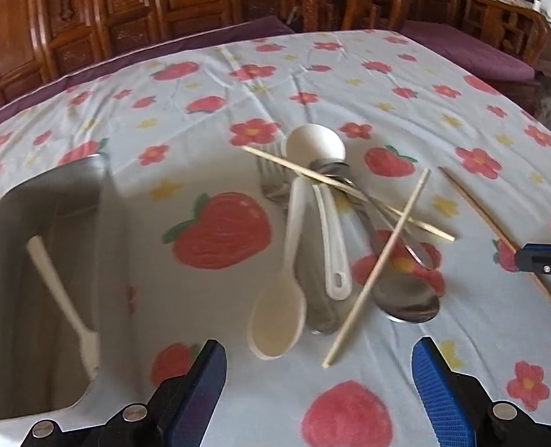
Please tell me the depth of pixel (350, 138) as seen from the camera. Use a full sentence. Seen from the camera, pixel (350, 138) lies at a depth of 0.344 metres.
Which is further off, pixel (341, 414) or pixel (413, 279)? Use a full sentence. As for pixel (341, 414) and pixel (413, 279), the farther away is pixel (413, 279).
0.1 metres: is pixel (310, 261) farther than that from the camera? yes
